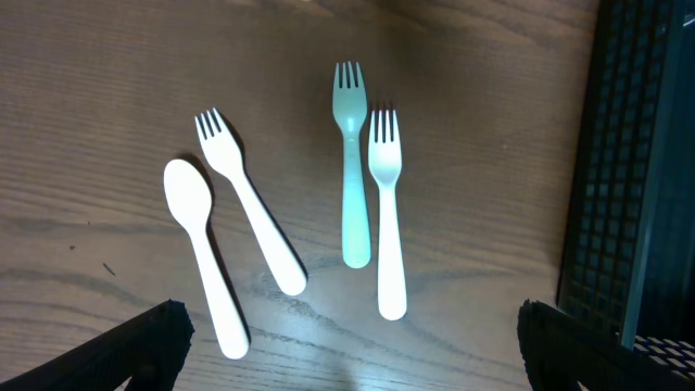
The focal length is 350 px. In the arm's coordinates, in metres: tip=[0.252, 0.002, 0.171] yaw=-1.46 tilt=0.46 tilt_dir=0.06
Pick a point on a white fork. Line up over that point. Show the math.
White fork: at (384, 137)
Where the gripper would land: (343, 240)
Gap right in the picture ≈ 0.032 m
Gap up in the picture ≈ 0.080 m
Picture right, in the arm's axes = (cos(yaw), sin(yaw)) = (cos(-1.46), sin(-1.46)) = (0.111, -0.994)
Picture up, in the arm's axes = (-sin(yaw), cos(yaw)) = (0.994, 0.111)
Move = gap right * picture right + gap up * picture up = 0.032 * (0.111, -0.994) + 0.080 * (0.994, 0.111) = (0.083, -0.023) m
Goal = tip + move = (0.252, 0.002) + (0.083, -0.023) = (0.335, -0.021) m
Distance to move = sqrt(0.083^2 + (-0.023)^2) = 0.086 m
Lined up before moving (within 0.02 m)? 0.086 >= 0.02, so no
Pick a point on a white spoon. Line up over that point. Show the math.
White spoon: at (189, 199)
Where the gripper would land: (343, 240)
Gap right in the picture ≈ -0.118 m
Gap up in the picture ≈ 0.031 m
Picture right, in the arm's axes = (cos(yaw), sin(yaw)) = (cos(-1.46), sin(-1.46)) = (0.111, -0.994)
Picture up, in the arm's axes = (-sin(yaw), cos(yaw)) = (0.994, 0.111)
Move = gap right * picture right + gap up * picture up = -0.118 * (0.111, -0.994) + 0.031 * (0.994, 0.111) = (0.018, 0.121) m
Goal = tip + move = (0.252, 0.002) + (0.018, 0.121) = (0.270, 0.123) m
Distance to move = sqrt(0.018^2 + 0.121^2) = 0.122 m
Lined up before moving (within 0.02 m)? 0.122 >= 0.02, so no
